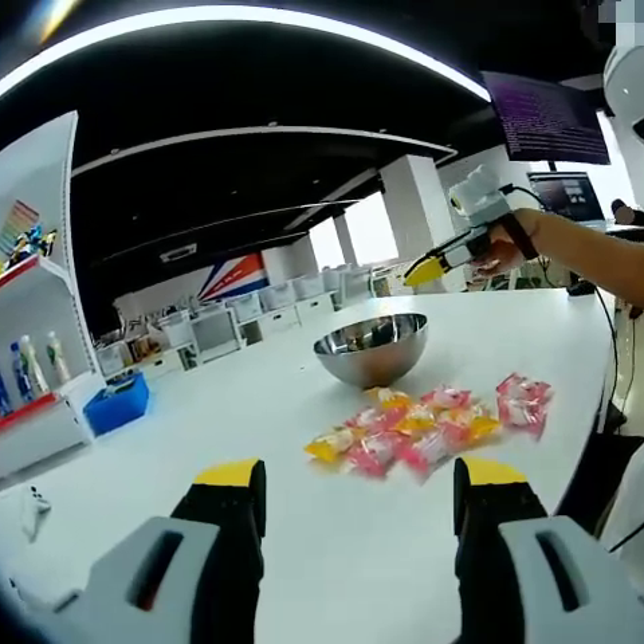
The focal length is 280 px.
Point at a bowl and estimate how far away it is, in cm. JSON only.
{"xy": [366, 354], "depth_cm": 38.9}
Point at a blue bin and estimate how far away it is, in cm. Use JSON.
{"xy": [134, 396], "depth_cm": 58.9}
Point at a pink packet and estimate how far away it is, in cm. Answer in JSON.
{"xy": [522, 396], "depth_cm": 29.0}
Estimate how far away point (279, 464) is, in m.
0.317
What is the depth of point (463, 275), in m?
4.360
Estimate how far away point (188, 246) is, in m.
4.857
